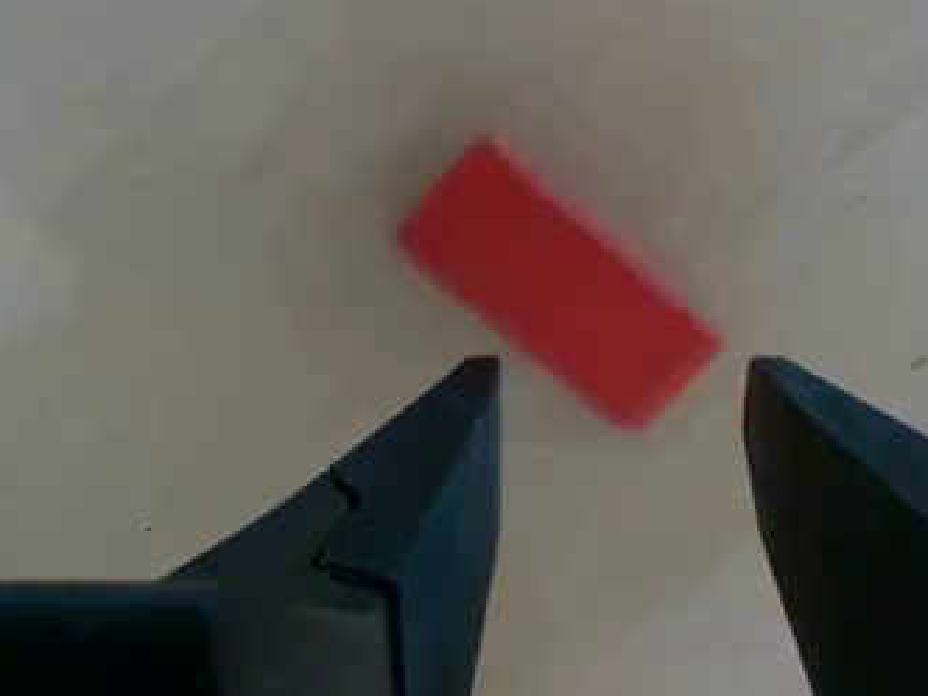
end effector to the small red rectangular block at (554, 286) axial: 0.02 m
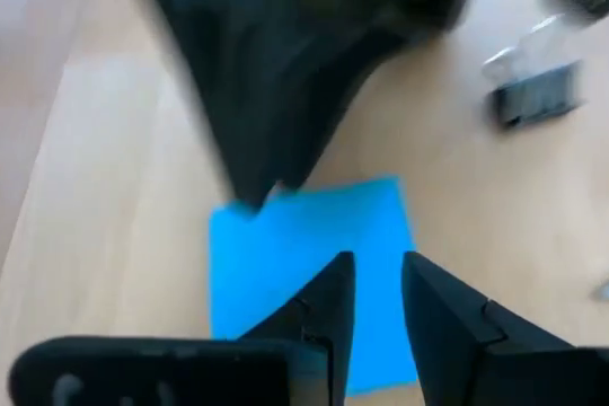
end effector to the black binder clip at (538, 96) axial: 0.08 m
